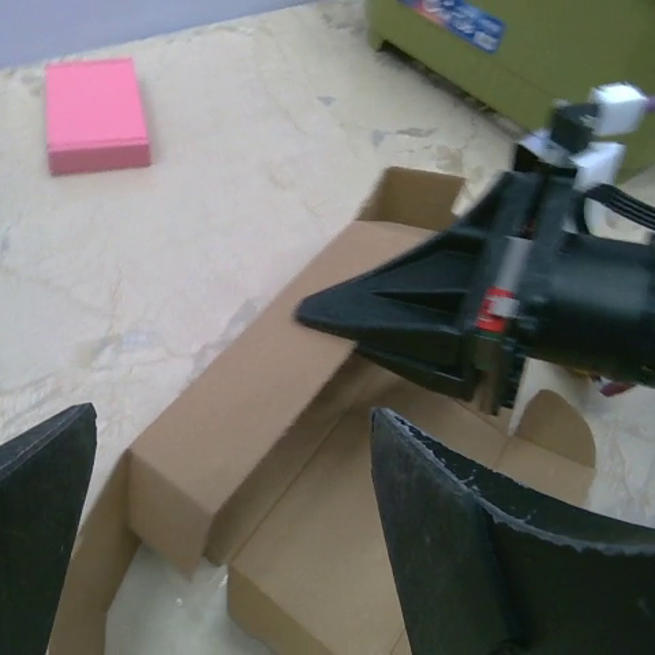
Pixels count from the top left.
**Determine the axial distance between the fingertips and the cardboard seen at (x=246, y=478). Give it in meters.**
0.017 m

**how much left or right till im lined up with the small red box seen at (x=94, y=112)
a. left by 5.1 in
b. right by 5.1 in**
a

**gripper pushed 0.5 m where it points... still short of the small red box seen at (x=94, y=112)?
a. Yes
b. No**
b

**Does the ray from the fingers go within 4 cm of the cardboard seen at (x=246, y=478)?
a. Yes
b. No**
b

